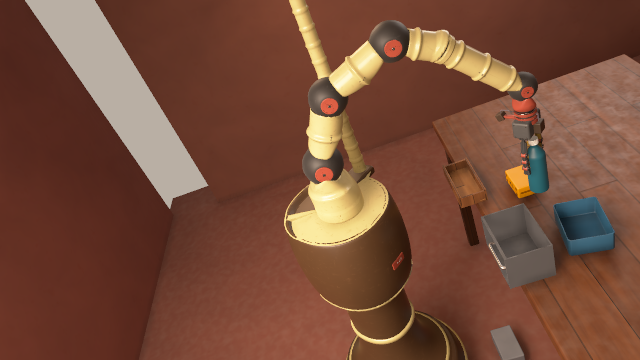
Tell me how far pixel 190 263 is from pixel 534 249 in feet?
8.126

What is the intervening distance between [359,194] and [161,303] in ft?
7.096

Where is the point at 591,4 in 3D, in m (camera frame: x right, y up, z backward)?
(1.776, 1.148, -3.332)

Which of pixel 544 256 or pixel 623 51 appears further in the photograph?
pixel 623 51

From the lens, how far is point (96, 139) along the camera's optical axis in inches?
130.89

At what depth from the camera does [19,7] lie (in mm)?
2990

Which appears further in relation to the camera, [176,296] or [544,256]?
[176,296]

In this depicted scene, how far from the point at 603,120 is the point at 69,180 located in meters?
2.698

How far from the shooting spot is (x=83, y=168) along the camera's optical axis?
3.070 metres

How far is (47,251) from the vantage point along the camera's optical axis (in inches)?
99.48

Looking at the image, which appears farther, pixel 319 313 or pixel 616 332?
pixel 319 313

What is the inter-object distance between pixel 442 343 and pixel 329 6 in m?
2.120

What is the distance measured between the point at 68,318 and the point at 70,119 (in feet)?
4.083

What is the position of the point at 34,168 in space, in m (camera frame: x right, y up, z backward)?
(-1.480, 0.060, -2.641)

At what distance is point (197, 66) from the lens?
3.342m

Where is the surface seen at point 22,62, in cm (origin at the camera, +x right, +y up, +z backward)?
(-166.0, 65.6, -284.2)

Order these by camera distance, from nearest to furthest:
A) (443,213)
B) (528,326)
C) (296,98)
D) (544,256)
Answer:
(544,256) < (528,326) < (443,213) < (296,98)

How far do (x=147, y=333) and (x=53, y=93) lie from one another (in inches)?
60.93

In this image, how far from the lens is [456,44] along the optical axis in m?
1.347

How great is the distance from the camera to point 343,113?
165.1 cm

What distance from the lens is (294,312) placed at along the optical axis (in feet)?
9.278

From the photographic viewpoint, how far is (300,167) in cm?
385.8

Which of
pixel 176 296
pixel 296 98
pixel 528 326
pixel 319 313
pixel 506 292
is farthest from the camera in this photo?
pixel 296 98
